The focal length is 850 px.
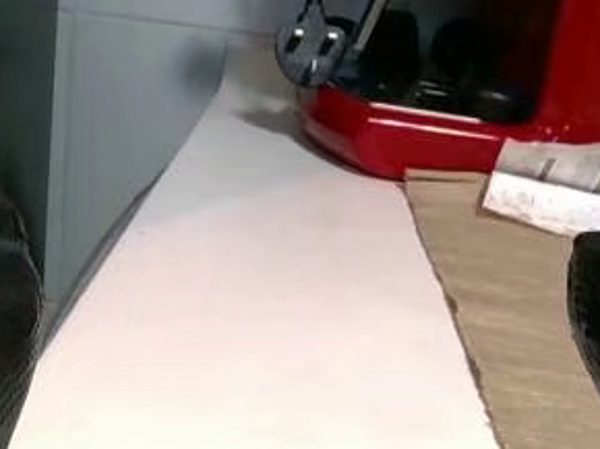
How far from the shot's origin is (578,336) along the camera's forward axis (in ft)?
0.345

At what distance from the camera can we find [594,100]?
1.595ft

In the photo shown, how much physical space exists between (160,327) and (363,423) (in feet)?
0.257

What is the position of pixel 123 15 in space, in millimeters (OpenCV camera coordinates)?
(-149, -177, 689)

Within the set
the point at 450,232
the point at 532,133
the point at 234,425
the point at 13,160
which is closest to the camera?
the point at 234,425

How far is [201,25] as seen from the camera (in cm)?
69.0

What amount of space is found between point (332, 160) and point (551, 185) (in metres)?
0.130

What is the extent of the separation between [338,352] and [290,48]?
27.8 centimetres

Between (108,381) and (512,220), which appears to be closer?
(108,381)

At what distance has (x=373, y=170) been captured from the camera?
0.495m

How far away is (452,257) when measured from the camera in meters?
0.393

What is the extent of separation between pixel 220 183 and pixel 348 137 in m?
0.091

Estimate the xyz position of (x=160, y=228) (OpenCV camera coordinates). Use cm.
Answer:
(-6.3, 0.2, 37.6)

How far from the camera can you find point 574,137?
1.615ft

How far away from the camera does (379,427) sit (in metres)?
0.253

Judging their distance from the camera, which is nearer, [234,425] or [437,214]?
[234,425]

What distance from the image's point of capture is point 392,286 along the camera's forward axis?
0.355 metres

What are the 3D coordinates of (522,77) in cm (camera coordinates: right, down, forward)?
(13.5, -9.0, 51.7)

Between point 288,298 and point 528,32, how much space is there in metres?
0.275

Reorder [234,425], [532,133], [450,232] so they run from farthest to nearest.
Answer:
[532,133] > [450,232] > [234,425]

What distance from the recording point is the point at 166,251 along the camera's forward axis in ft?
1.161

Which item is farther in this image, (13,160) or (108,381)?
(13,160)

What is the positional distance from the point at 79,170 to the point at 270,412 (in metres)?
0.531
